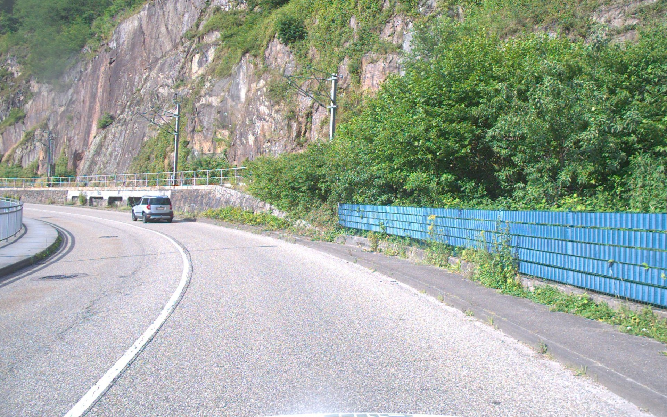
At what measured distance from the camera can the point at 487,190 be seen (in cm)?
1868

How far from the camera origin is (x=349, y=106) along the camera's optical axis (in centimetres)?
4058

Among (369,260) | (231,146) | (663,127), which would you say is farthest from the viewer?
(231,146)

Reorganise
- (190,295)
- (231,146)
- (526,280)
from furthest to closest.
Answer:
(231,146) > (190,295) > (526,280)

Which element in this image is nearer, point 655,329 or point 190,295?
point 655,329

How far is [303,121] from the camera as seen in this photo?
44368mm

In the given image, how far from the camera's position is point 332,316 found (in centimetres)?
787

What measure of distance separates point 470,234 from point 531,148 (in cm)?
388

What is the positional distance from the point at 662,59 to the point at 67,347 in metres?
12.8

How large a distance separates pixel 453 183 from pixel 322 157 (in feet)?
31.4

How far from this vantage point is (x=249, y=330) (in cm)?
705

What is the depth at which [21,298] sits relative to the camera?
10206 mm

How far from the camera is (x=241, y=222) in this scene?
108ft

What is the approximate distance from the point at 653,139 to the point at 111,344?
1079 centimetres

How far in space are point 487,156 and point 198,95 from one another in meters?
52.0

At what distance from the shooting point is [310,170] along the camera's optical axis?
26243mm

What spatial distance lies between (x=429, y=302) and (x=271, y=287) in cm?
318

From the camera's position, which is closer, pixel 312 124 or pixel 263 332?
pixel 263 332

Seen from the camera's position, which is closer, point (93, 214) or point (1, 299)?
point (1, 299)

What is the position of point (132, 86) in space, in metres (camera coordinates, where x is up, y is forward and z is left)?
(15.18, 75.20, 27.71)

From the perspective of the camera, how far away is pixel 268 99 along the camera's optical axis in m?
47.0

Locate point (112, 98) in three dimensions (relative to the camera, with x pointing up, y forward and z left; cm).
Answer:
(1369, 7572, 3064)

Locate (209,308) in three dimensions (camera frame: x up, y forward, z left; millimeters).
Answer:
(-1509, 8621, 1986)
